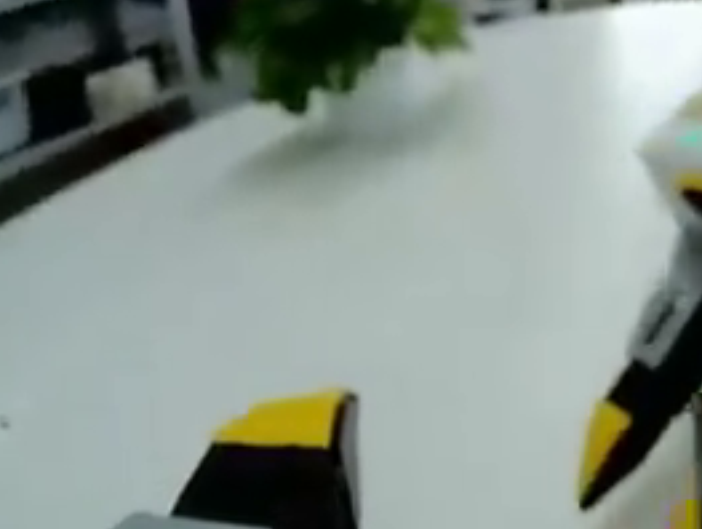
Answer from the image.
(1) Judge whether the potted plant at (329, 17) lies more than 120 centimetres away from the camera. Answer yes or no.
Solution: No.
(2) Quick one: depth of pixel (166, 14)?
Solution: 271.0 centimetres.
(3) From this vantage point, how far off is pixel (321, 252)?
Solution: 54.2 centimetres.
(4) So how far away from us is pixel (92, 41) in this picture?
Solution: 242.7 centimetres.
